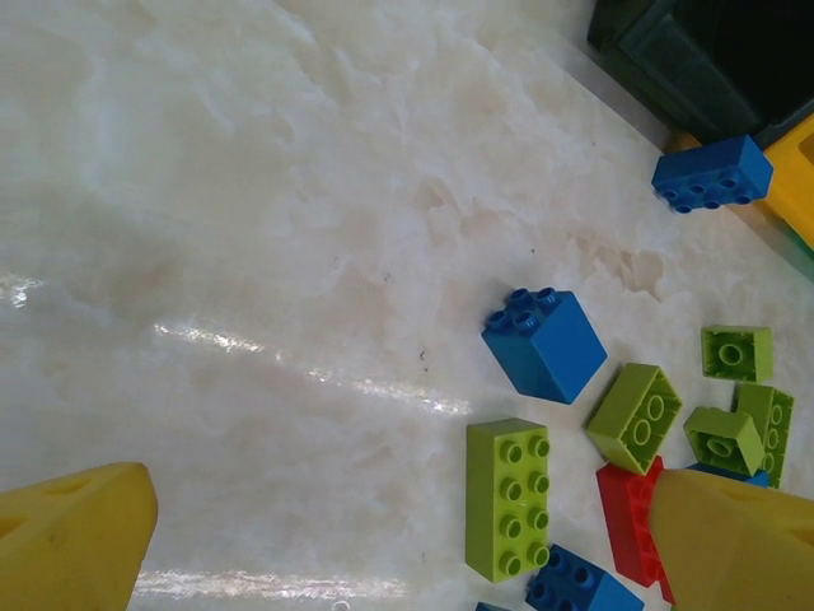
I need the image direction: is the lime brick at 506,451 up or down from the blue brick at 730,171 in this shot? down
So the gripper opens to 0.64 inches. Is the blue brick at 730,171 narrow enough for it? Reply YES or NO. NO
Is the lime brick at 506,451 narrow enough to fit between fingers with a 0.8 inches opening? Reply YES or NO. NO
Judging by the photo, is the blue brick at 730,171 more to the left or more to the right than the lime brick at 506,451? right
